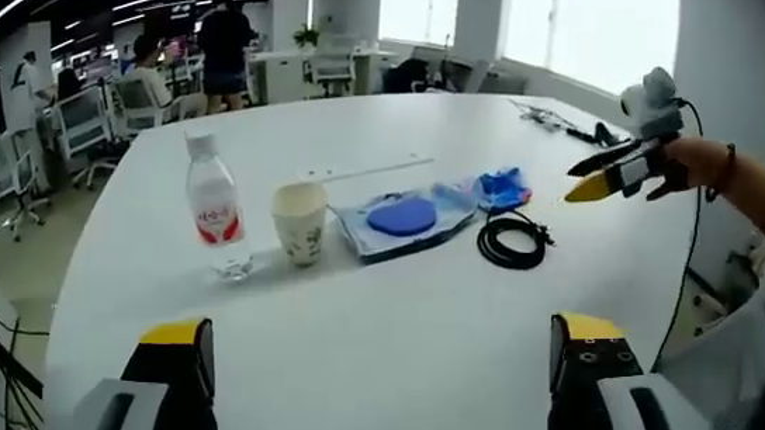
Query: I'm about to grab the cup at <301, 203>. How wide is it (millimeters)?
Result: 54mm.
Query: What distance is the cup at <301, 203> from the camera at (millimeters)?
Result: 362mm.
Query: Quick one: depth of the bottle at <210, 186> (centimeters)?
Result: 25.4cm.
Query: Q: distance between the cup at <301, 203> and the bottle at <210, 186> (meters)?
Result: 0.128m.
